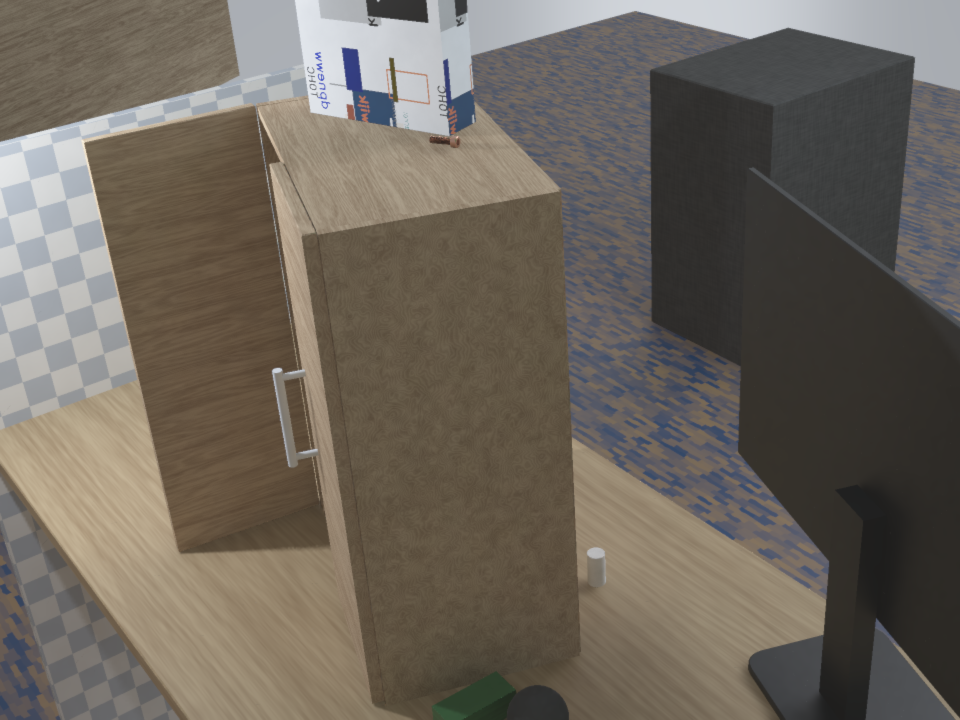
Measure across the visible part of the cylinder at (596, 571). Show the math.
Actual size ≈ 5.0 cm
Edge pixels: (596, 548), (596, 586)
Apparent size = 586 − 548 = 38 px
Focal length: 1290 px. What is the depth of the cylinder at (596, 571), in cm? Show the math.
Depth = focal length × actual size / apparent size = 1290 × 5.0 / 38 = 169.7 cm
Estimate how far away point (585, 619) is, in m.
1.554
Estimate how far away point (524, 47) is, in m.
6.935
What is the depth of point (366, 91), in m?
1.413
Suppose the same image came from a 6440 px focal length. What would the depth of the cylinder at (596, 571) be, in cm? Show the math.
Depth = focal length × actual size / apparent size = 6440 × 5.0 / 38 = 847.4 cm
